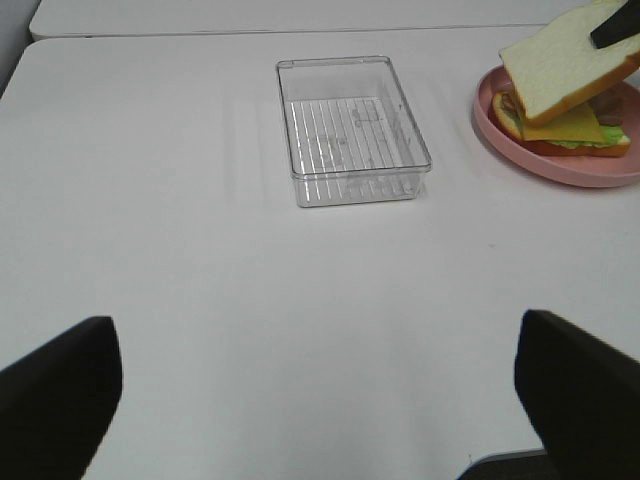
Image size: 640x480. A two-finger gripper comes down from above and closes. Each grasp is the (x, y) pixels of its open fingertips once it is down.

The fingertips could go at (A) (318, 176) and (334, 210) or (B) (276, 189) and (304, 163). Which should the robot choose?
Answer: B

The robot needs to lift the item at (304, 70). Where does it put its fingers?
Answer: [[381, 132], [417, 110]]

